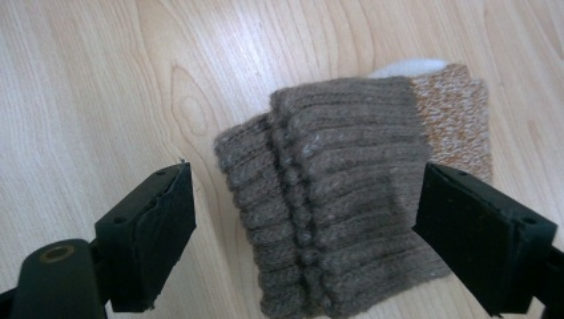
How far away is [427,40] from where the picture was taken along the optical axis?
7.97 inches

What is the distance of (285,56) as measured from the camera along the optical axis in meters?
0.183

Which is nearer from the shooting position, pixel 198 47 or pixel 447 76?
pixel 447 76

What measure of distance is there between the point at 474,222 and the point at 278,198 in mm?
63

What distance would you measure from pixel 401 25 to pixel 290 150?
0.509ft

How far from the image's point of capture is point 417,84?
12.6cm

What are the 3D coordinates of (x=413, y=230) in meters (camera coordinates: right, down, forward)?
(0.051, 0.027, 0.110)

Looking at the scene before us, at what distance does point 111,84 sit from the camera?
163 mm

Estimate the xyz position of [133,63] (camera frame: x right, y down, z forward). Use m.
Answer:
(-0.085, -0.056, 0.166)

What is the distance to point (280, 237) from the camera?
0.108 meters

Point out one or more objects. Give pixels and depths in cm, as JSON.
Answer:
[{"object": "folded brown ribbed sock", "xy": [333, 200], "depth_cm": 9.5}]

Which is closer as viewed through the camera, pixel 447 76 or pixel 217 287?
pixel 447 76

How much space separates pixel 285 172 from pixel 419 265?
0.204 feet

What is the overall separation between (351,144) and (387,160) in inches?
0.73

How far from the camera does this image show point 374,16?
197mm

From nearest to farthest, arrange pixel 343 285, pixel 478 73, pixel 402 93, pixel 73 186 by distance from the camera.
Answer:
pixel 343 285, pixel 402 93, pixel 73 186, pixel 478 73

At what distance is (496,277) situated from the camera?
0.215 feet

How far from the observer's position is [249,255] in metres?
0.167
